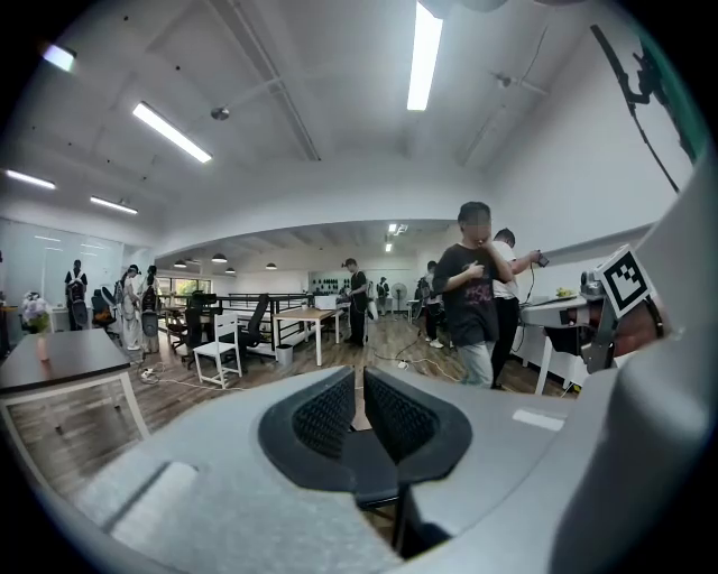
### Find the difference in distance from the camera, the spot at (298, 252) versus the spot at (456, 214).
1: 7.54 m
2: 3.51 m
2: 3.51 m

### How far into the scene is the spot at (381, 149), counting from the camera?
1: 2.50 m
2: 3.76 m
1: 2.50 m

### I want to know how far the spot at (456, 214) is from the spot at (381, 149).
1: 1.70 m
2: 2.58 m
1: 1.70 m

